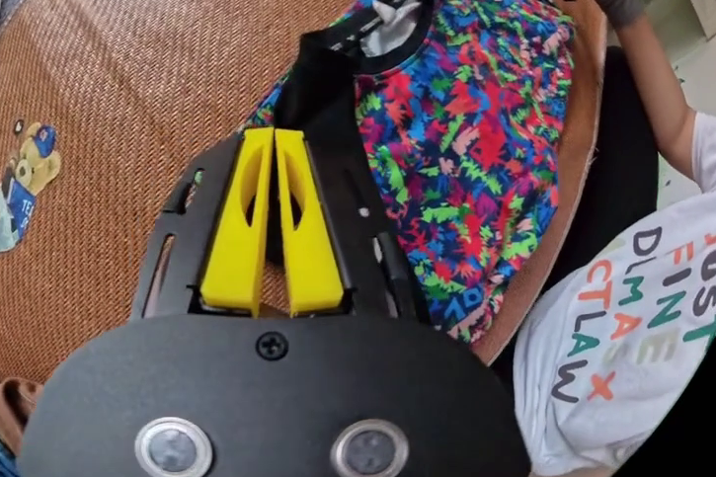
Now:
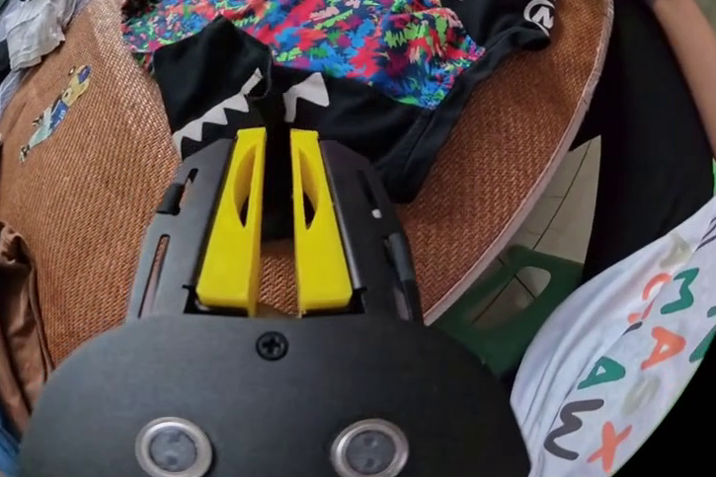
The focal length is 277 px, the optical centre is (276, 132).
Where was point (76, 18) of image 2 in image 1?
[5, 28]
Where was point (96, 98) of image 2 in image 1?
[87, 193]
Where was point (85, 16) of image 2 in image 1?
[21, 28]
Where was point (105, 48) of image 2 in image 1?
[74, 99]
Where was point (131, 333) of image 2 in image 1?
on the gripper
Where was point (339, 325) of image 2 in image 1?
on the gripper
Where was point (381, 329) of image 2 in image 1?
on the gripper
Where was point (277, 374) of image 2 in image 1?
on the gripper
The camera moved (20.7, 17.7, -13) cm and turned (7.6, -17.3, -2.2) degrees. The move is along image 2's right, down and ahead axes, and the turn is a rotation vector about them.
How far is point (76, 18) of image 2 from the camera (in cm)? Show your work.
Same point in image 1: (5, 28)
Lens distortion: too large to triangulate
Estimated depth ≈ 66.4 cm
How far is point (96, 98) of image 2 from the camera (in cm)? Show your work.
Same point in image 1: (87, 193)
Lens distortion: too large to triangulate
Estimated depth ≈ 46.9 cm
